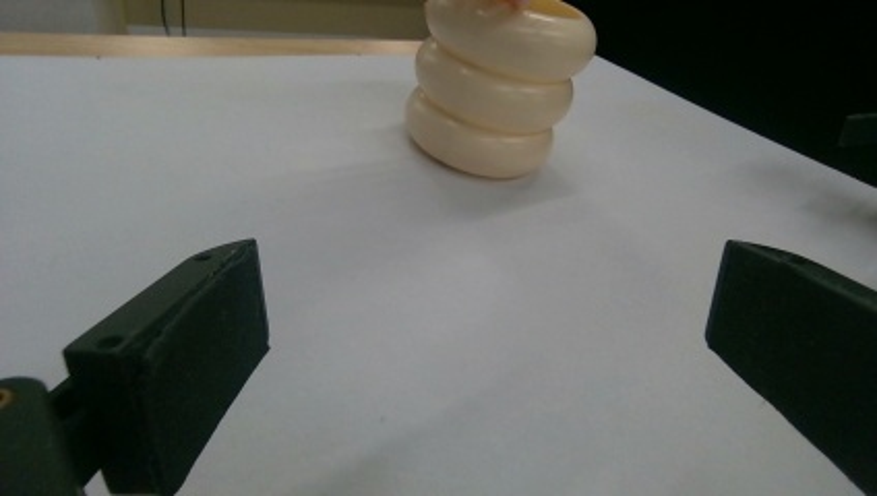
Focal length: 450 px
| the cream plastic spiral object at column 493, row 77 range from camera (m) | 0.248 |
